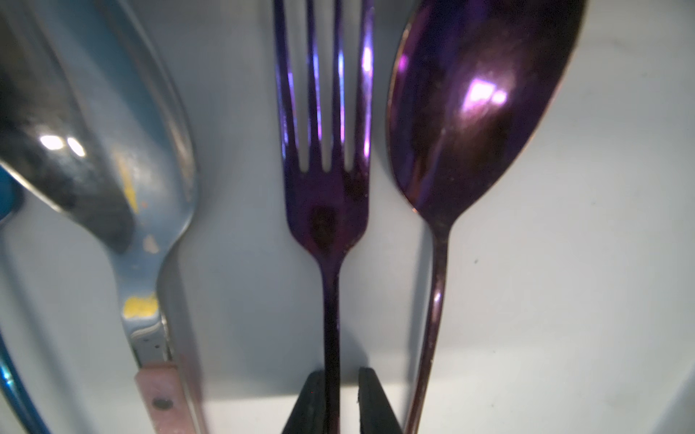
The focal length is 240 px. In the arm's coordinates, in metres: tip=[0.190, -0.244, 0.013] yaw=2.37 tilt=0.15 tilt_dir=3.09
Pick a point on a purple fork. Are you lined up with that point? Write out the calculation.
Purple fork: pixel (324, 195)
Going straight down, the gripper lands at: (345, 359)
Offset right in the picture ≈ -0.006 m
Offset up in the picture ≈ 0.064 m
Picture right, in the arm's axes = (cos(yaw), sin(yaw)) = (cos(2.37), sin(2.37)) = (-0.717, 0.697)
Picture up, in the arm's axes = (-sin(yaw), cos(yaw)) = (-0.697, -0.717)
Move = offset right × picture right + offset up × picture up = -0.006 × (-0.717, 0.697) + 0.064 × (-0.697, -0.717) = (-0.040, -0.050) m
Goal = tip + move = (0.190, -0.244) + (-0.040, -0.050) = (0.150, -0.294) m
Length of the move = √((-0.040)² + (-0.050)²) = 0.064 m
Lined up (within 0.02 m)? 0.064 ≥ 0.02, so no
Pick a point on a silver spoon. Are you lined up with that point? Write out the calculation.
Silver spoon: pixel (123, 187)
Going straight down, the gripper lands at: (345, 359)
Offset right in the picture ≈ -0.056 m
Offset up in the picture ≈ 0.068 m
Picture right, in the arm's axes = (cos(yaw), sin(yaw)) = (cos(2.37), sin(2.37)) = (-0.717, 0.697)
Picture up, in the arm's axes = (-sin(yaw), cos(yaw)) = (-0.697, -0.717)
Move = offset right × picture right + offset up × picture up = -0.056 × (-0.717, 0.697) + 0.068 × (-0.697, -0.717) = (-0.007, -0.088) m
Goal = tip + move = (0.190, -0.244) + (-0.007, -0.088) = (0.183, -0.332) m
Length of the move = √((-0.007)² + (-0.088)²) = 0.088 m
Lined up (within 0.02 m)? 0.088 ≥ 0.02, so no
